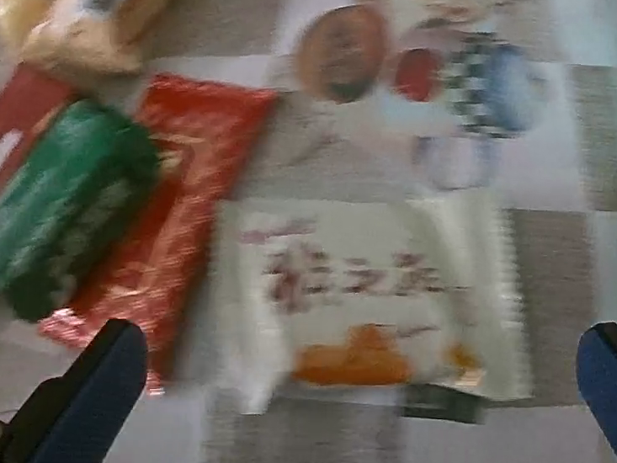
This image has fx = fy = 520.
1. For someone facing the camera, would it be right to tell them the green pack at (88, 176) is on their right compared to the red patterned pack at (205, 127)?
yes
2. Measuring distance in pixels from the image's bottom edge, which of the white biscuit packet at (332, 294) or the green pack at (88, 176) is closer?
the white biscuit packet
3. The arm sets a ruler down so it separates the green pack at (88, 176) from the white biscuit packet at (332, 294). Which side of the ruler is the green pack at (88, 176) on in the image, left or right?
left
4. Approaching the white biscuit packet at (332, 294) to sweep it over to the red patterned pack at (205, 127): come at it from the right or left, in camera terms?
right
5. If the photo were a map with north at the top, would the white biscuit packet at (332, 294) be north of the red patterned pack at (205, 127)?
no
